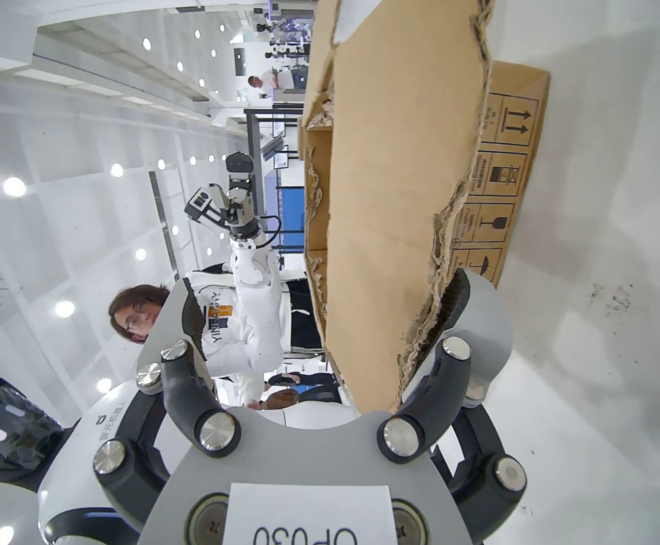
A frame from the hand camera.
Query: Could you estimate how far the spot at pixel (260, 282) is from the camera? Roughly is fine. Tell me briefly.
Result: 60 cm, roughly.
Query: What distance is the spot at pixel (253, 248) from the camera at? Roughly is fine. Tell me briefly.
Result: Approximately 55 cm.
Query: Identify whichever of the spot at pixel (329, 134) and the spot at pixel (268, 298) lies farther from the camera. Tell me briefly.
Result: The spot at pixel (268, 298) sits farther back.
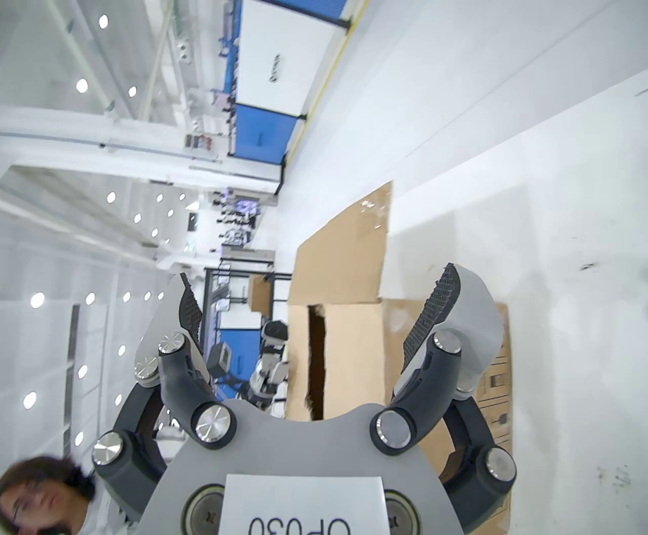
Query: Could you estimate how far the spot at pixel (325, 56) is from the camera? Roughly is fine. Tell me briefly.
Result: 267 cm, roughly.
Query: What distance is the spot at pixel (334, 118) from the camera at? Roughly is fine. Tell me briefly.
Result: Approximately 246 cm.
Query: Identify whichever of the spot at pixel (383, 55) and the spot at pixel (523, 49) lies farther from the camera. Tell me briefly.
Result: The spot at pixel (383, 55) sits farther back.
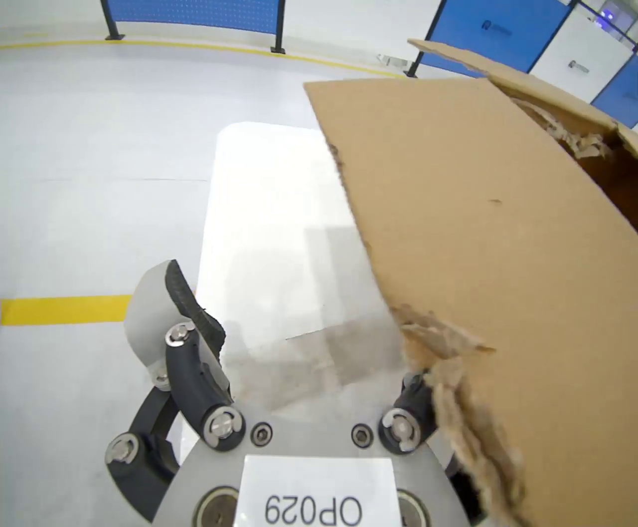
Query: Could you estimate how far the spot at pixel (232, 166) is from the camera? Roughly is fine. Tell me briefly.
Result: 29 cm, roughly.
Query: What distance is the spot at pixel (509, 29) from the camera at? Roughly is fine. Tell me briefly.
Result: Approximately 216 cm.
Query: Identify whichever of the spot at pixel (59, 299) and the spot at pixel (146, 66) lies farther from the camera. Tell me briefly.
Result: The spot at pixel (146, 66) sits farther back.
